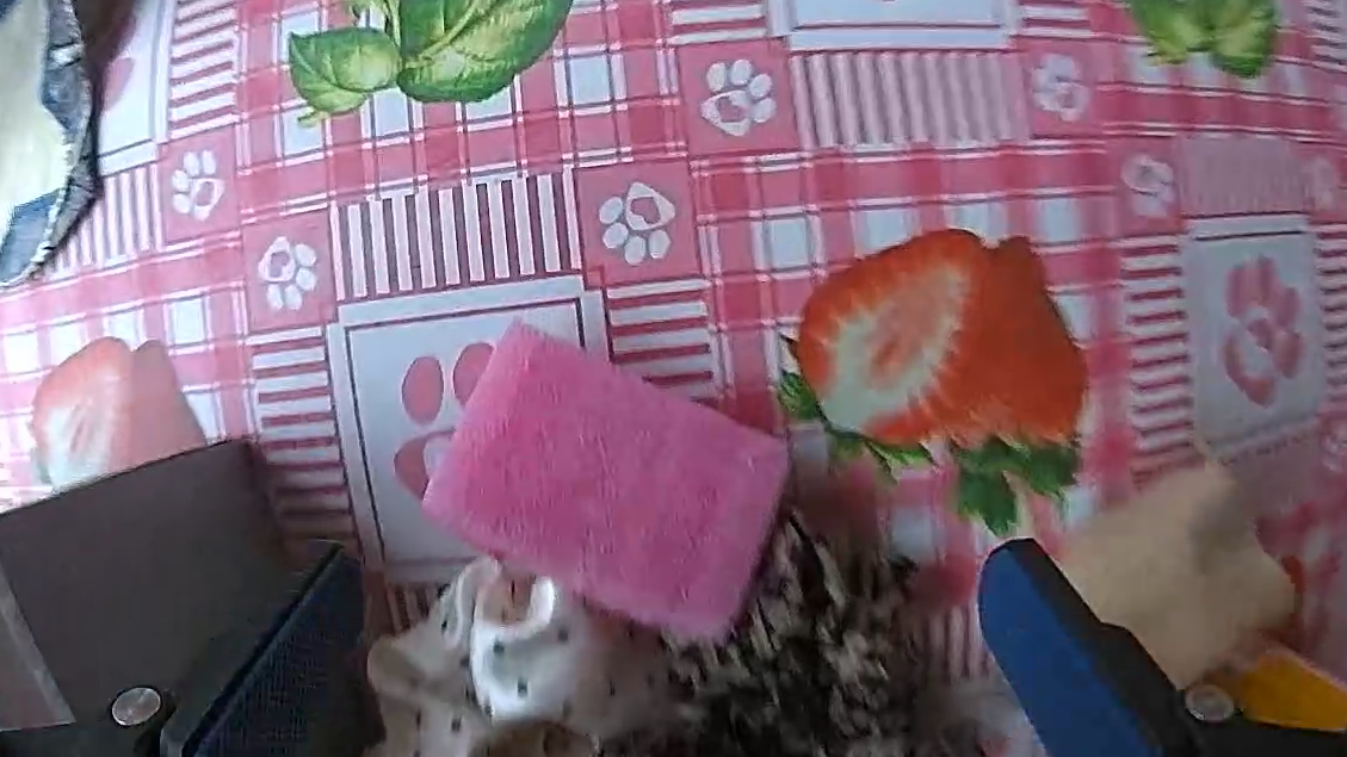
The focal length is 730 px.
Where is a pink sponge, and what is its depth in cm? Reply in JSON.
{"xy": [593, 481], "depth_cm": 14.6}
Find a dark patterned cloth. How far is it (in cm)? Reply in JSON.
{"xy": [792, 733], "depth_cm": 15.8}
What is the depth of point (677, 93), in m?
0.173
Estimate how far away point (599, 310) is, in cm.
17.5
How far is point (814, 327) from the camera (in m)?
0.176
